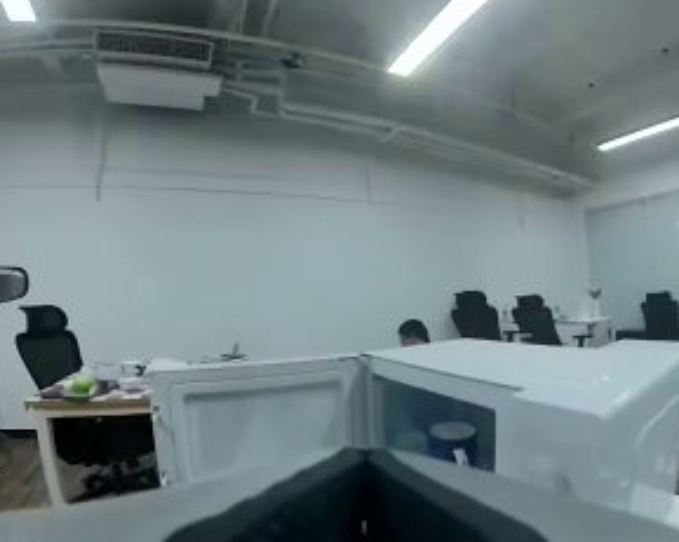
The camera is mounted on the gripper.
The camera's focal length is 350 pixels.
**Question:** how far is point (x=480, y=83) from the cup @ (x=452, y=439) in real life
**Answer:** 4.94m.

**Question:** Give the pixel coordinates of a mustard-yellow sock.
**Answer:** Mustard-yellow sock not visible.

